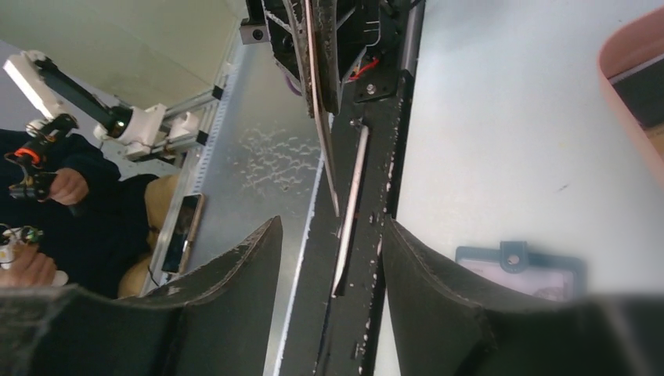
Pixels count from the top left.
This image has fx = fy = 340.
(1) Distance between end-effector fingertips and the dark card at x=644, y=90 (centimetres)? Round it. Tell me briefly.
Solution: Something like 31cm.
